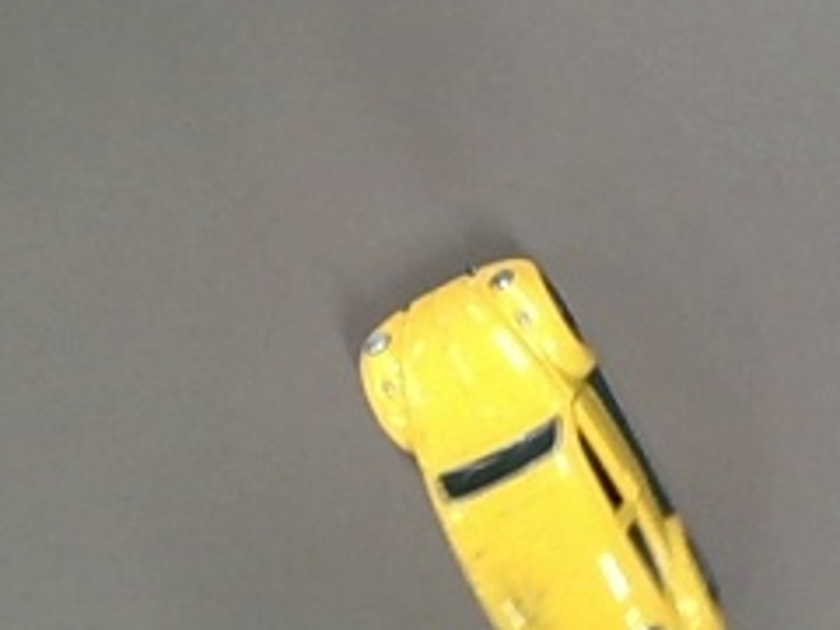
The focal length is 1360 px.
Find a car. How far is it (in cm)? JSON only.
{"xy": [547, 537], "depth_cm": 27.4}
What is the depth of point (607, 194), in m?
0.307
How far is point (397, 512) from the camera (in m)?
0.319
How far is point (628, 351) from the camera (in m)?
0.311
